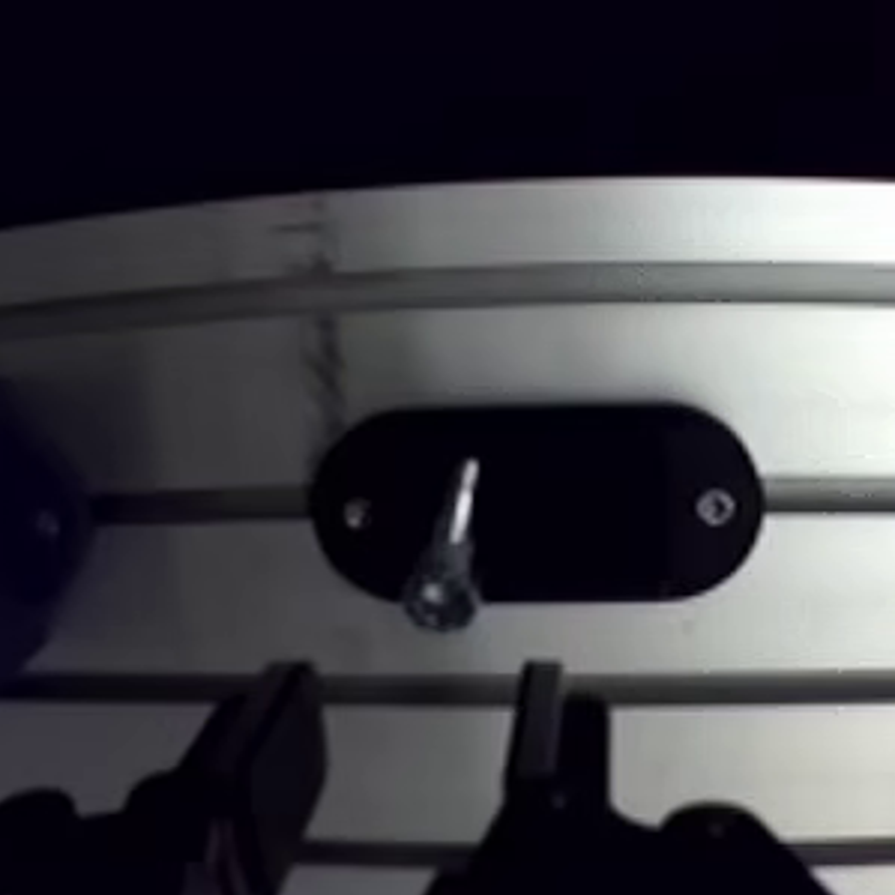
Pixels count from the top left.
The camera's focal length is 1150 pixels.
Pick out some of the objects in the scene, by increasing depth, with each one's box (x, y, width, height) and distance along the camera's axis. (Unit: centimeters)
- metal bolt: [404, 458, 75, 174]; 22.3 cm
- black oval plate: [311, 404, 452, 198]; 25.3 cm

